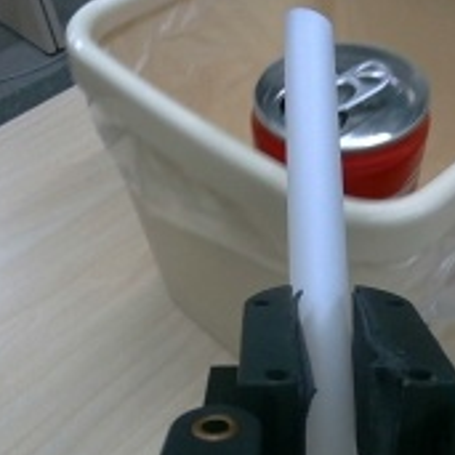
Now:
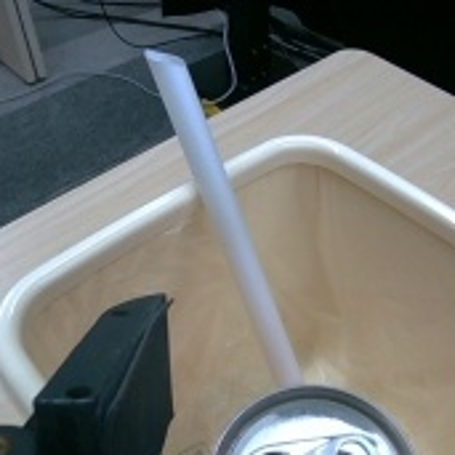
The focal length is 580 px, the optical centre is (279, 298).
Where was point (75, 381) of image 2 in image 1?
on the gripper
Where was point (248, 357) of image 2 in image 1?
hidden
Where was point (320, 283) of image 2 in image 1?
hidden
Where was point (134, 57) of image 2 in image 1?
hidden
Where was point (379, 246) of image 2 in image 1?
[388, 13]
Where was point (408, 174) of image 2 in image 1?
hidden
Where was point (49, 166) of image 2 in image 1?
hidden
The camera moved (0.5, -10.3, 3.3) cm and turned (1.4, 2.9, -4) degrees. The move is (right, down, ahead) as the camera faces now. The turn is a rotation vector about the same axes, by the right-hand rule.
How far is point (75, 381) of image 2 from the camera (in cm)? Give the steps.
Same point in image 1: it moves with the camera, so can't triangulate
Estimated depth ~ 7.3 cm
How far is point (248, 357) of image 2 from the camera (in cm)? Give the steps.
Same point in image 1: hidden, so can't triangulate
Estimated depth ~ 31.3 cm
